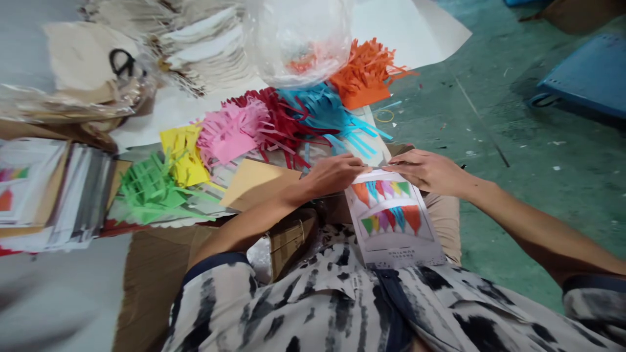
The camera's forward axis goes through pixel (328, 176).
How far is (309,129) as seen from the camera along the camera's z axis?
0.384 m

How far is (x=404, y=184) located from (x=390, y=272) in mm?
211

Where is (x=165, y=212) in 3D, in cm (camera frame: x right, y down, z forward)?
(-43.0, 12.5, 40.4)

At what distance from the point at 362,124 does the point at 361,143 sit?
2.54 inches

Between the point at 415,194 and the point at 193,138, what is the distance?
1.935ft

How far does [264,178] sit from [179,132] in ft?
1.075

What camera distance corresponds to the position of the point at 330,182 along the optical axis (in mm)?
275

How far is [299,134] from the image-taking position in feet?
1.266

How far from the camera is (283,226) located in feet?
1.846

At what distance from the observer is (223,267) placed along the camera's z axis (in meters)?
0.219

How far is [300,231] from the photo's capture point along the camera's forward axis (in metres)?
0.668

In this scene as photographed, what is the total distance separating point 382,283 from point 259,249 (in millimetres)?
767

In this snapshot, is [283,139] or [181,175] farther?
[181,175]

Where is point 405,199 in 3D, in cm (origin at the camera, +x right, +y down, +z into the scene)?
(15.4, 6.1, 30.9)

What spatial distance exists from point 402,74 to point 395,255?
533 millimetres

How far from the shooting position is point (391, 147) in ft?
2.838

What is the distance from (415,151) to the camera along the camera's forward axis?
0.299 m

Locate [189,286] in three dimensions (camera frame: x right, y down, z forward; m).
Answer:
(-0.181, 0.189, 0.199)

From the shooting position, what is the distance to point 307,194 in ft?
0.909
